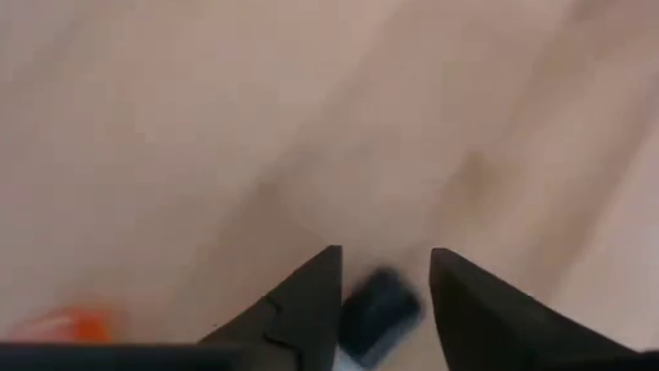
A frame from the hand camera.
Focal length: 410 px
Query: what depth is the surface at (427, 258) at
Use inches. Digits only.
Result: 4.9
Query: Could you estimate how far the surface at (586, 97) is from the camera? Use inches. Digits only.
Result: 5.5
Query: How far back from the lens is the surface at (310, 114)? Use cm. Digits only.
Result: 12.4
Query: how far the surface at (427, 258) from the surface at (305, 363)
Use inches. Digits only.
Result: 2.7
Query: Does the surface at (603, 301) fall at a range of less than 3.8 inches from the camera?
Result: No
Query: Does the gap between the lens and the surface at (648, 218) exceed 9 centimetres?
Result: Yes
